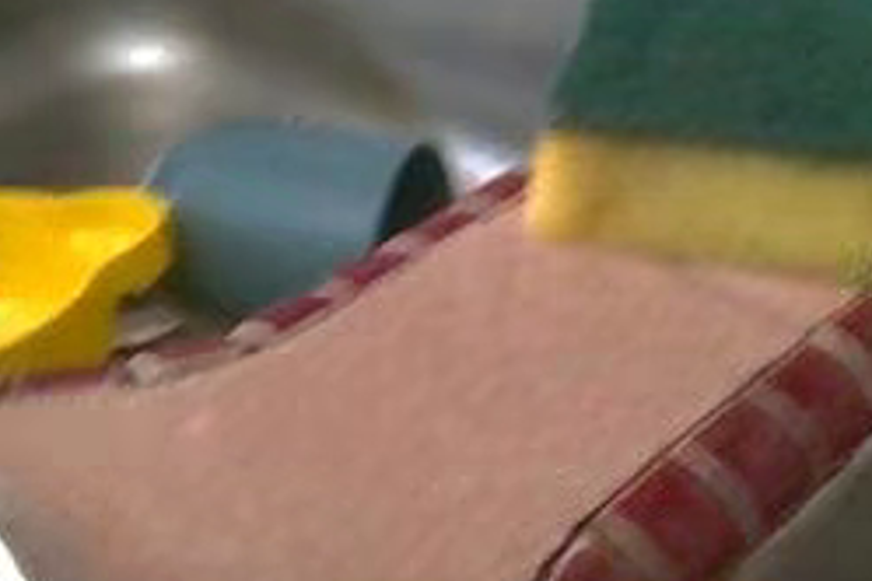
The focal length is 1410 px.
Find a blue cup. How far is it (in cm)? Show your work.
Location: (274, 201)
Edge pixels: (179, 239), (427, 144)
Span in pixels = √((427 - 179)² + (239 - 144)²) = 266 px
True span ≈ 8.5 cm
Distance = focal length · true span / span in pixels = 1410 · 8.5 / 266 = 45.1 cm
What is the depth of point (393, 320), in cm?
23.7
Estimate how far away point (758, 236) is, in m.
0.24
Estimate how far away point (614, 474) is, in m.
0.20
